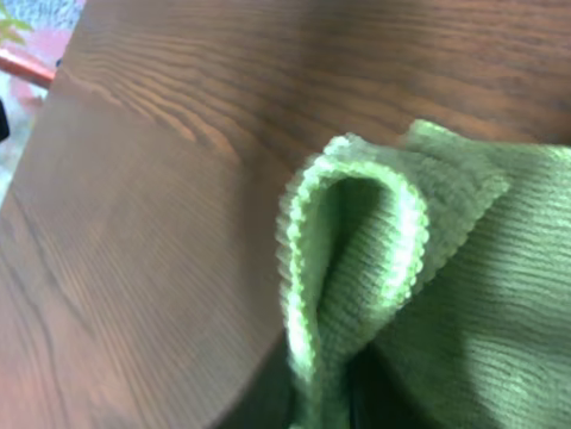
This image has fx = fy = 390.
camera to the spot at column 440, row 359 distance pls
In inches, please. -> About 5.1 inches.
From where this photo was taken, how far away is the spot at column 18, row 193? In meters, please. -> About 0.593 meters.
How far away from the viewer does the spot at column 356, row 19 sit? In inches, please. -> About 8.5 inches.
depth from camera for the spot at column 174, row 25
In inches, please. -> About 14.7 inches.
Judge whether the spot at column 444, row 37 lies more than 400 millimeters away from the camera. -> No.
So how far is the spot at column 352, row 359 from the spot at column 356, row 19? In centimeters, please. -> About 20.0 centimeters.
